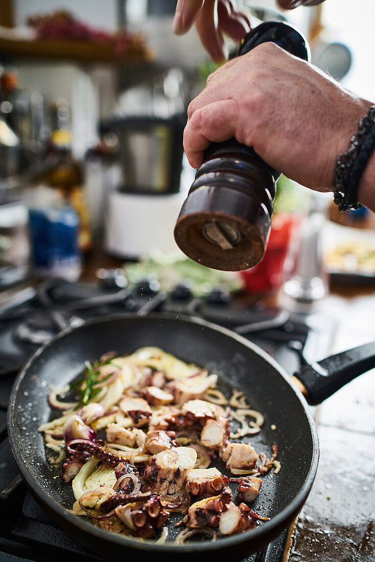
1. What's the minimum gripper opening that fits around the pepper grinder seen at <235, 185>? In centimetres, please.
5.8 centimeters
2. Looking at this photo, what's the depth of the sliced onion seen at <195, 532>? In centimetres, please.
42.8 centimeters
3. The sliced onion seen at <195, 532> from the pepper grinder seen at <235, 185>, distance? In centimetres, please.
26.7 centimeters
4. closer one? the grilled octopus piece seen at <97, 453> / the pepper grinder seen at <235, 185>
the pepper grinder
